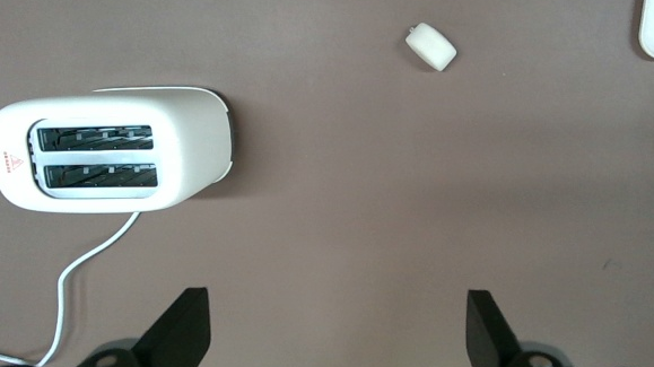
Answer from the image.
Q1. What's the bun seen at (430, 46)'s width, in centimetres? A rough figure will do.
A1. 4 centimetres

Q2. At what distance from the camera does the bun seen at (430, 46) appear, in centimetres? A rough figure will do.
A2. 56 centimetres

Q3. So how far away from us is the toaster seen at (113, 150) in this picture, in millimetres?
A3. 475 millimetres

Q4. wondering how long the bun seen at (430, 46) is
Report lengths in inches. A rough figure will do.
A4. 3 inches

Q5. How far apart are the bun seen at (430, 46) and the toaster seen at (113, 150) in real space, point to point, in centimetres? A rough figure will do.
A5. 39 centimetres

